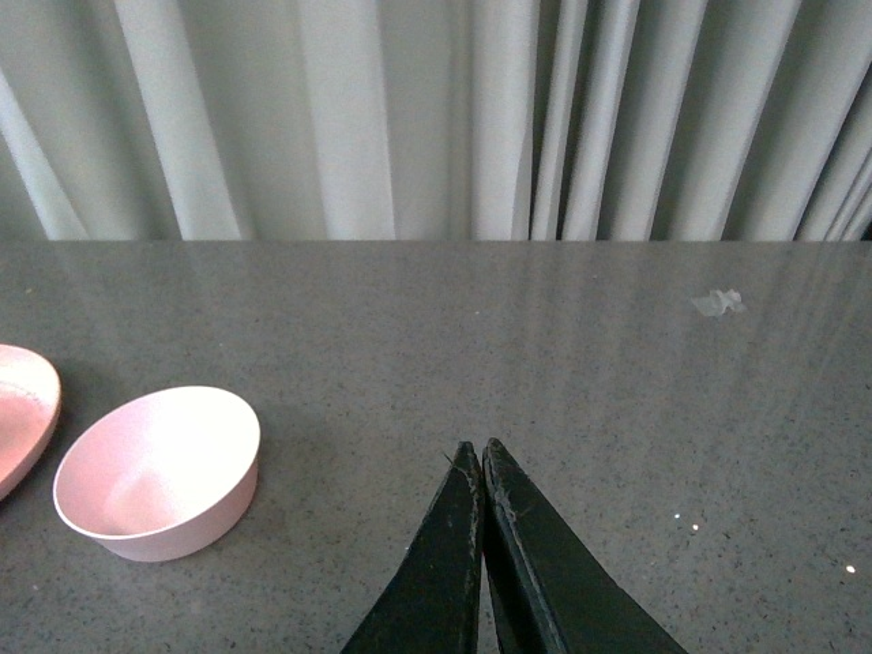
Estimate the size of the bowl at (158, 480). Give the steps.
Physical size ≈ 11.8 cm
Opposite edges: (56, 474), (256, 474)
Apparent size = 256 - 56 = 200 px
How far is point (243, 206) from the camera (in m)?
0.65
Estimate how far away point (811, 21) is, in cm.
52.6
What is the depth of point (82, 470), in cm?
33.3
